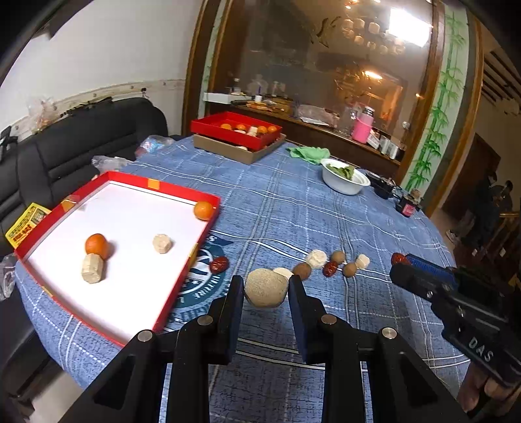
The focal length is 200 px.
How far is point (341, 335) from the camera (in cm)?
6.7
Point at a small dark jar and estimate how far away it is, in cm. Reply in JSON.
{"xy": [407, 205], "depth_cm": 49.2}
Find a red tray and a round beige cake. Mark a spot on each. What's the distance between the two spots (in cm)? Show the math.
Red tray: at (182, 192), depth ≈ 33.0 cm
Round beige cake: at (266, 289), depth ≈ 11.4 cm
Offset across the image ≈ 17.5 cm
Depth offset = 33.0 - 11.4 = 21.6 cm
Straight-line distance = √(offset across the image² + depth offset²) = √(17.5² + 21.6²) = 27.8 cm
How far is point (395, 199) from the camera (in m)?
0.59
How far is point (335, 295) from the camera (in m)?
0.25
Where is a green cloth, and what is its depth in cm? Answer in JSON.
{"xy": [309, 153], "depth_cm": 64.8}
